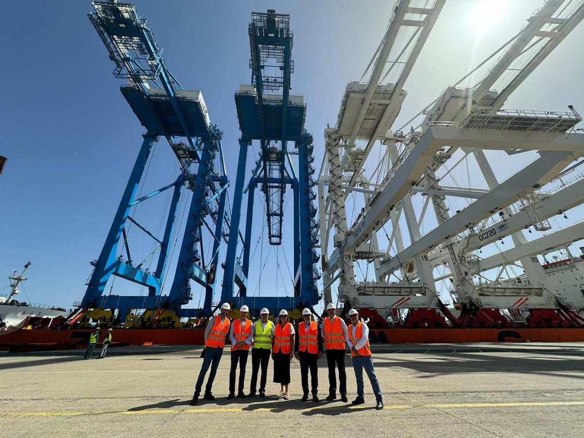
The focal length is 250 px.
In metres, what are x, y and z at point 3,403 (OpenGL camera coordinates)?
(-4.50, -2.87, -3.93)

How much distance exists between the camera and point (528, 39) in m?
11.4

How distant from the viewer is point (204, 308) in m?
24.5

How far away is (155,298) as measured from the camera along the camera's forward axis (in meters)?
21.0

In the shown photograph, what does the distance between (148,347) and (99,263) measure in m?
9.29

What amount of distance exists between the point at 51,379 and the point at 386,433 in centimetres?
755

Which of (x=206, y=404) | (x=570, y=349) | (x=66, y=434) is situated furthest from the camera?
(x=570, y=349)

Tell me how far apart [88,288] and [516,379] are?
83.6 ft

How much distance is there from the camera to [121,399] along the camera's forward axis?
4.09 metres

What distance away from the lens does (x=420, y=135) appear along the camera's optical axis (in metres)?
12.4

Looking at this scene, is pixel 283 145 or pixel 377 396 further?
pixel 283 145

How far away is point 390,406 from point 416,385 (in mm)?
1670

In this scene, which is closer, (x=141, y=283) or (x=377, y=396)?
(x=377, y=396)

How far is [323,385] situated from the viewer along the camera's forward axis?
5.04m

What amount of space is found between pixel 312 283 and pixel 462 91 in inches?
733

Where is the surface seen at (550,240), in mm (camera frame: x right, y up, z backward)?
(20167, -1688, -19641)

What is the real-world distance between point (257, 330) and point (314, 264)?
18.2 metres

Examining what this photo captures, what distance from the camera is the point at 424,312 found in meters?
18.0

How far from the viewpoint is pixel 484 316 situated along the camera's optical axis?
17969mm

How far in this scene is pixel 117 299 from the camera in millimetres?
20297

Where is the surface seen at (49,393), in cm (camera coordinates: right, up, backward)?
(-435, -313, -452)

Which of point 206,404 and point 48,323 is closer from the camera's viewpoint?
point 206,404

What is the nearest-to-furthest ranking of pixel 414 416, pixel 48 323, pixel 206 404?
pixel 414 416 < pixel 206 404 < pixel 48 323
